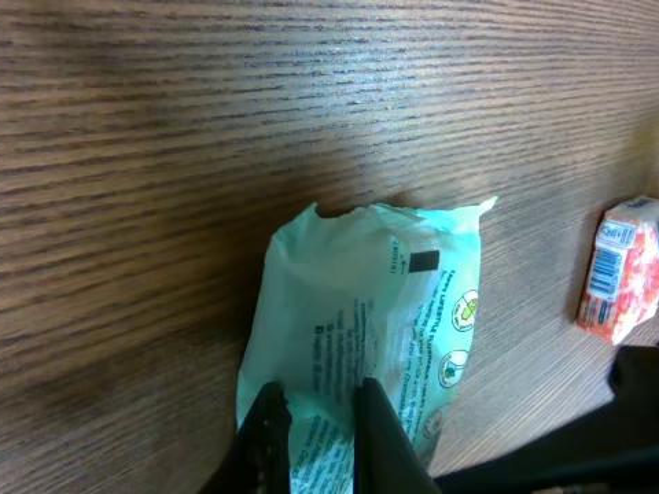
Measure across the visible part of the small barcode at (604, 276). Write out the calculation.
Physical size ≈ 2.8 cm
Edge pixels: (600, 297), (611, 249)
Size in the image = √((611 − 600)² + (297 − 249)²) = 49 px
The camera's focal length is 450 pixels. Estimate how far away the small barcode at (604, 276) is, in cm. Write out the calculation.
Depth = focal length × physical size / size in the image = 450 × 2.8 / 49 = 25.7 cm
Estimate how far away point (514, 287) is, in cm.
20.0
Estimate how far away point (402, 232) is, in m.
0.105
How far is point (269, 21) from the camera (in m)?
0.091
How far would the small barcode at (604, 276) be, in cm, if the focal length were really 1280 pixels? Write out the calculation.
Depth = focal length × physical size / size in the image = 1280 × 2.8 / 49 = 73.1 cm
